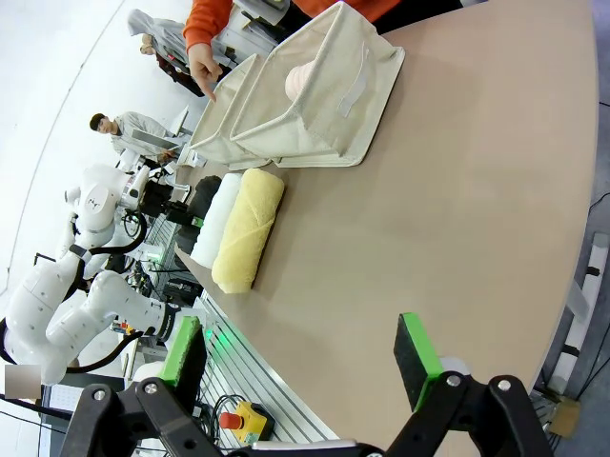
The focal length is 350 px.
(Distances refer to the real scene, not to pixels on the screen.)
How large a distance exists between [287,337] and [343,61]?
392 millimetres

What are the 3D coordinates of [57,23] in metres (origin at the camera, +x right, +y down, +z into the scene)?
(-3.171, -2.706, 2.966)

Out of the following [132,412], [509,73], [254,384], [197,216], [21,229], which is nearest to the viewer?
[132,412]

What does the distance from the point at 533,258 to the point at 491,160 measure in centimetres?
11.4

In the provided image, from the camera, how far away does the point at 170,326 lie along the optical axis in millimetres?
1008

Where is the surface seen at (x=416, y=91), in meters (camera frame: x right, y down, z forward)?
(0.153, -0.197, 0.432)

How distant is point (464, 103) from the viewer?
1.174ft

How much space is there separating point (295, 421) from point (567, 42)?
74.2cm

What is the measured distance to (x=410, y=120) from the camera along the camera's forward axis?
0.426m

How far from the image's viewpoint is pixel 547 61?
0.273m

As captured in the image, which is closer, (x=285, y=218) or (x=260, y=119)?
(x=285, y=218)

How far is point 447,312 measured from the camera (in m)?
0.299

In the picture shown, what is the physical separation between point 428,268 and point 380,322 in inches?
3.07

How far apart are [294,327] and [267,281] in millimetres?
125

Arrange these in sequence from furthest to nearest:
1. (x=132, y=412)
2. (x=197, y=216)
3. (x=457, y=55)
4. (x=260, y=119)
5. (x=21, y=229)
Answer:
1. (x=21, y=229)
2. (x=197, y=216)
3. (x=260, y=119)
4. (x=457, y=55)
5. (x=132, y=412)

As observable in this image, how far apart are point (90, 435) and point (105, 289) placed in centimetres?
90.4

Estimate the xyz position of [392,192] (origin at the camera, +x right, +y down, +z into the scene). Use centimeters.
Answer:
(10.5, -5.2, 41.3)

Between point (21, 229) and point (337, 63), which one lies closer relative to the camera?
point (337, 63)

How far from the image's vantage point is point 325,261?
0.471 meters

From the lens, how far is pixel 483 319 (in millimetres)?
267

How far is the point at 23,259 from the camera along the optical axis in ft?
10.830

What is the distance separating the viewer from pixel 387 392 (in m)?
0.318

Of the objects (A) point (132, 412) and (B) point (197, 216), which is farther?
(B) point (197, 216)
